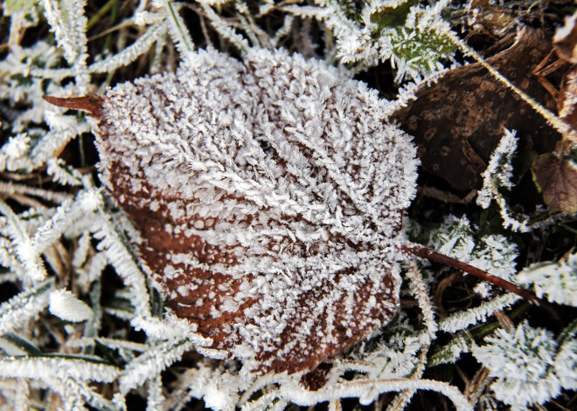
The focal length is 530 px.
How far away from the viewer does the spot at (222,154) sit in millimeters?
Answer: About 88 mm
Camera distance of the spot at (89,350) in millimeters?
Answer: About 114 mm
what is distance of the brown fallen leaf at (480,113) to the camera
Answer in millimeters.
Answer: About 97 mm
